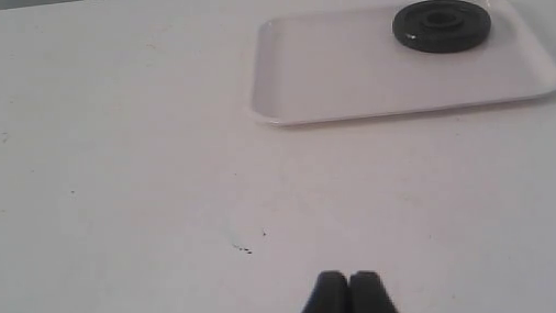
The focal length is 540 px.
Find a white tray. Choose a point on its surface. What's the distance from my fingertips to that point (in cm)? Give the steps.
Where the fingertips would meet: pixel (348, 310), depth: about 12.0 cm
White tray: pixel (335, 65), depth: about 49.2 cm
Forward = object depth - fingertip depth = 49.2 - 12.0 = 37.2 cm
Right of the fingertips: about -0.6 cm
Down from the fingertips: about -12.4 cm
Total distance = sqrt(forward^2 + right^2 + down^2) = sqrt(37.2^2 + (-0.6)^2 + (-12.4)^2) = 39.2 cm
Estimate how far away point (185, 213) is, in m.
0.363
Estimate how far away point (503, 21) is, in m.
0.532
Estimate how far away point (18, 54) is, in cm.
56.2
